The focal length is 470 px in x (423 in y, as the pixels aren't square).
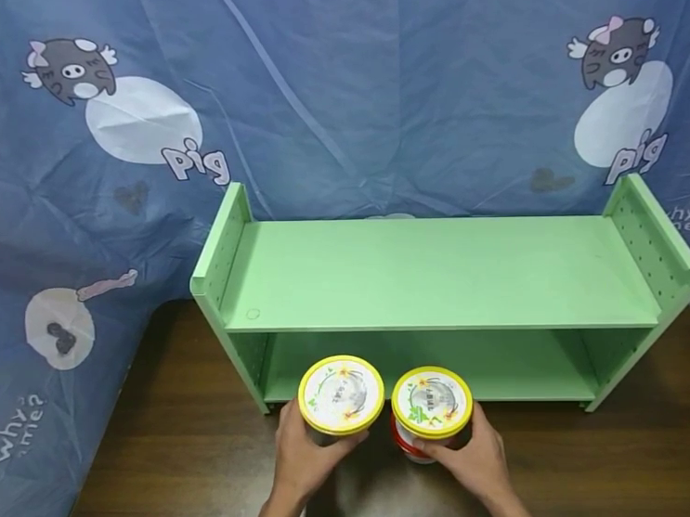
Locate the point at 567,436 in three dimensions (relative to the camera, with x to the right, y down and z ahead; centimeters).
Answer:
(33.0, 29.3, 66.6)

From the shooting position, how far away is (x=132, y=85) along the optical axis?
23.16 inches

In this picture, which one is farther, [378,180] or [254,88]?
[378,180]

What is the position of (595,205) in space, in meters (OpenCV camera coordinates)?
(0.356, -0.084, 0.649)

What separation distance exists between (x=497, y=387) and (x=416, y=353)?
0.14 meters

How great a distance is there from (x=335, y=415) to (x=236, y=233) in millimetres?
286

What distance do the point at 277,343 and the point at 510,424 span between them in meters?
0.39

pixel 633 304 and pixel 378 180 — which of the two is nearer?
pixel 633 304

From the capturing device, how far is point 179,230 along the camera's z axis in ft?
2.57

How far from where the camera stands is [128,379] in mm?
795

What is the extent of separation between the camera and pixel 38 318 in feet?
1.99

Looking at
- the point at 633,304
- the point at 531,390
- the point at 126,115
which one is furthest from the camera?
the point at 531,390

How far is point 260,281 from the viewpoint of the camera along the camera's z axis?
574 millimetres

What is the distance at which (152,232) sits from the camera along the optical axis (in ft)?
2.39

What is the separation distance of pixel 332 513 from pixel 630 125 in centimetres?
67.2

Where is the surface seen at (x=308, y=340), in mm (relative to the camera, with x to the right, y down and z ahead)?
(-59, 149, 758)

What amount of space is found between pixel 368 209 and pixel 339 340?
249 mm

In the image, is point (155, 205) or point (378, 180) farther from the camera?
point (155, 205)

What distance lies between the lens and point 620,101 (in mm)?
513

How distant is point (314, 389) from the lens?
52.6 cm

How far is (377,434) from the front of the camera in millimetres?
660

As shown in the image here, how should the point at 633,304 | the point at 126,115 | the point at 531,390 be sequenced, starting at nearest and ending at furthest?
the point at 633,304 < the point at 126,115 < the point at 531,390

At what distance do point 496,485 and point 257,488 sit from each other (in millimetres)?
339
